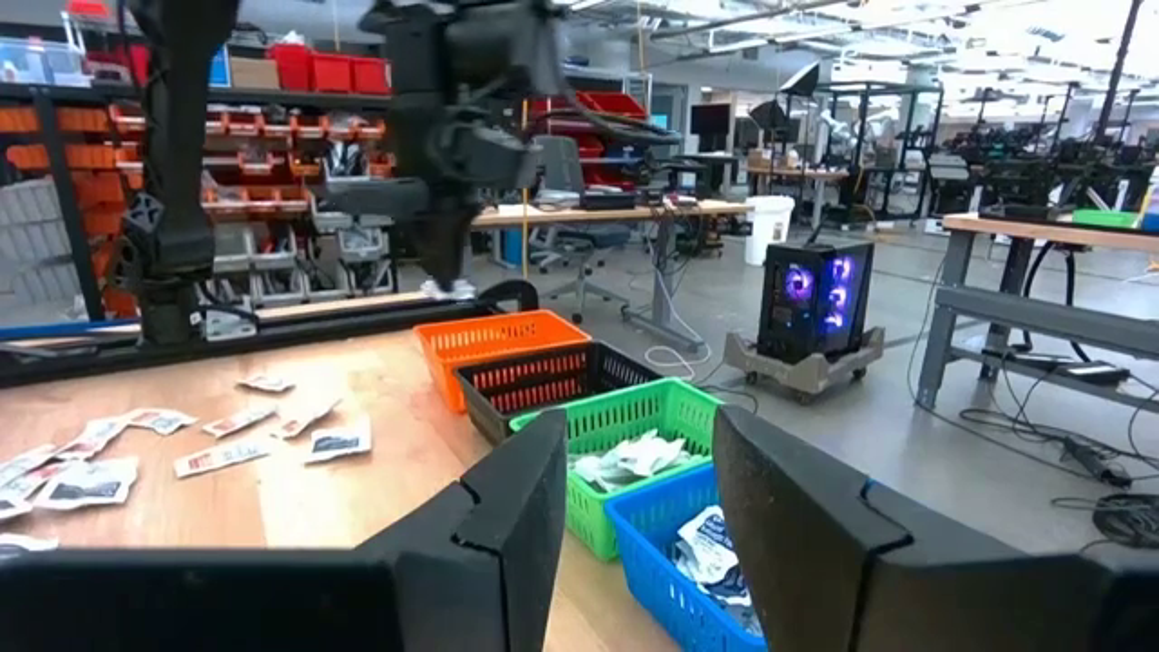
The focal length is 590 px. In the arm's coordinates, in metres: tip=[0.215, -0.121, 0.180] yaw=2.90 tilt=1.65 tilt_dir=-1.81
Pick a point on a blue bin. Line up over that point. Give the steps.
Blue bin: pixel (649, 513)
Where the gripper would land: below the picture
Gap right in the picture ≈ 0.029 m
Gap up in the picture ≈ 0.188 m
Picture right, in the arm's axes = (cos(yaw), sin(yaw)) = (cos(2.90), sin(2.90)) = (-0.971, 0.239)
Picture up, in the arm's axes = (-sin(yaw), cos(yaw)) = (-0.239, -0.971)
Move = gap right × picture right + gap up × picture up = 0.029 × (-0.971, 0.239) + 0.188 × (-0.239, -0.971) = (-0.073, -0.176) m
Goal = tip + move = (0.215, -0.121) + (-0.073, -0.176) = (0.142, -0.297) m
Distance to move = √((-0.073)² + (-0.176)²) = 0.191 m
Lined up already (within 0.02 m)? 0.191 ≥ 0.02, so no
